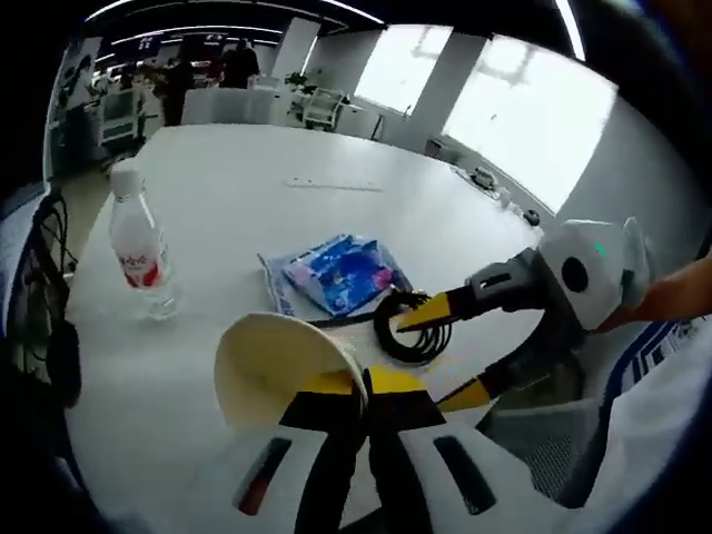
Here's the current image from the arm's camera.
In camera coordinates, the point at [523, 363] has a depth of 13.0 cm.
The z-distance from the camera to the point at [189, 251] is 27.2 cm.
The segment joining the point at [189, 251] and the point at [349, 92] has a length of 487.0 cm.
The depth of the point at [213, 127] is 66.1 cm.
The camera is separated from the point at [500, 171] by 215.4 cm.
